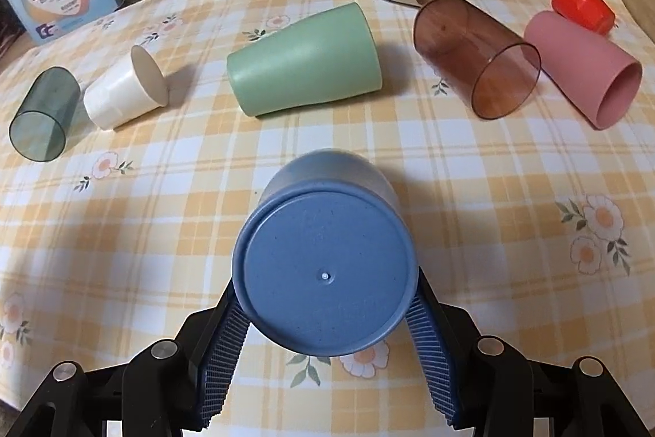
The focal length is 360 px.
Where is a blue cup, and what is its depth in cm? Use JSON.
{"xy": [326, 270], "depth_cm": 9.1}
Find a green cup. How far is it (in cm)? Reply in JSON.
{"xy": [323, 58], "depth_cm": 22.8}
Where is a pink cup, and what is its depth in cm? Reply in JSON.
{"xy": [590, 69], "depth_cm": 20.4}
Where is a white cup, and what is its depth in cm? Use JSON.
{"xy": [129, 89], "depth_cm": 25.8}
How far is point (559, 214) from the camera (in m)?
0.200
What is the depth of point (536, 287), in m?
0.178
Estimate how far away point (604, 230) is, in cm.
18.8
